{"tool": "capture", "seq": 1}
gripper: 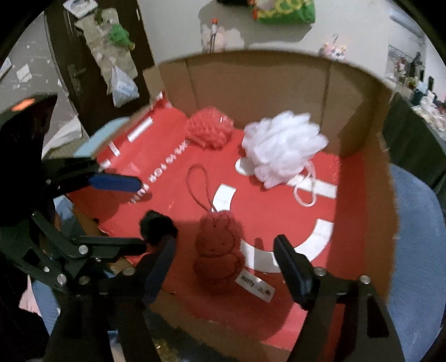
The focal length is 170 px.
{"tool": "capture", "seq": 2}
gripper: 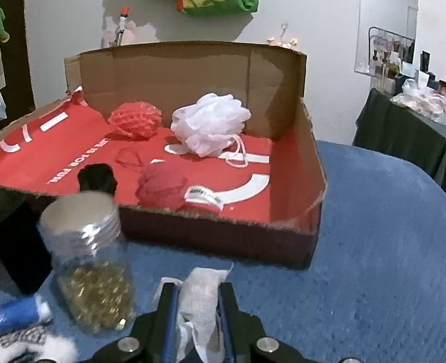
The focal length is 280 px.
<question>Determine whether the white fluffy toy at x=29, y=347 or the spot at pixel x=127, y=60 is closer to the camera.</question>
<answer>Looks like the white fluffy toy at x=29, y=347.</answer>
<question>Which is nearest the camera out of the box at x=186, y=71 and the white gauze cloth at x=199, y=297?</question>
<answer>The nearer one is the white gauze cloth.</answer>
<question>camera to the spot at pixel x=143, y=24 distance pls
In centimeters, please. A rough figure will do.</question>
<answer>I'd say 115 cm.</answer>
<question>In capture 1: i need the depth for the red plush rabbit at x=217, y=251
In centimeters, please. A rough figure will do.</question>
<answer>The red plush rabbit at x=217, y=251 sits about 13 cm away.</answer>
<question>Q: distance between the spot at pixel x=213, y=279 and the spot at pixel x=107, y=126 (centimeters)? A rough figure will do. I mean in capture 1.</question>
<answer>Straight line: 60 cm.</answer>
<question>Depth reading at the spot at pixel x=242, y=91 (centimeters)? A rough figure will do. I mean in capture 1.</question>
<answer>22 cm, roughly.</answer>
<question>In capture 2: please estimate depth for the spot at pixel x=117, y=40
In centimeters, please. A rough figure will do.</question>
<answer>Somewhere near 110 cm.</answer>
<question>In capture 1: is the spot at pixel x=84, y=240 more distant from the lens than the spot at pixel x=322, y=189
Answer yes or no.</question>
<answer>No.</answer>
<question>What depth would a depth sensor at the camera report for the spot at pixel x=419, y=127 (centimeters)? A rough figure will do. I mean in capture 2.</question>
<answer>Roughly 69 cm from the viewpoint.</answer>
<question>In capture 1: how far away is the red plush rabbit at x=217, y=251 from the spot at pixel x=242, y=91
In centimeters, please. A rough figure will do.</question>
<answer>I'd say 21 cm.</answer>
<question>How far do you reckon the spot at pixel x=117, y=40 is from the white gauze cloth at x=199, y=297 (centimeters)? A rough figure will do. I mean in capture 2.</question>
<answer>approx 129 cm</answer>
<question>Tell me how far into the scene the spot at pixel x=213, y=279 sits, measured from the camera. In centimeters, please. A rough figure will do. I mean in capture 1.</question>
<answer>I'd say 12 cm.</answer>
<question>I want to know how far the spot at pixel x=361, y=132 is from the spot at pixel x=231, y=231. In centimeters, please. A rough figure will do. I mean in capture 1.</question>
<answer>Straight line: 21 cm.</answer>
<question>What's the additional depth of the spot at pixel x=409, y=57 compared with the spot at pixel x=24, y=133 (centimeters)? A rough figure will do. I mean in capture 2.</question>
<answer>Depth difference is 70 cm.</answer>
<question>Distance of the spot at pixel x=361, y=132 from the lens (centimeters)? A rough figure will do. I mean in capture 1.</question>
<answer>Around 16 cm.</answer>
